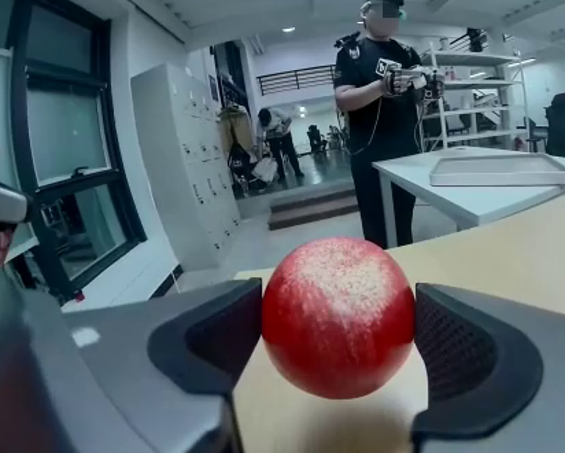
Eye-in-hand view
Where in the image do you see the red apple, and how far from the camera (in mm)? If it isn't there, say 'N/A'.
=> <340, 316>, 75 mm
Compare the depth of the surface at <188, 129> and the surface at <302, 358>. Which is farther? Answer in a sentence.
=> That would be the surface at <188, 129>.
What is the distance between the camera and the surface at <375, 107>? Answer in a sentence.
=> That's 815 mm.
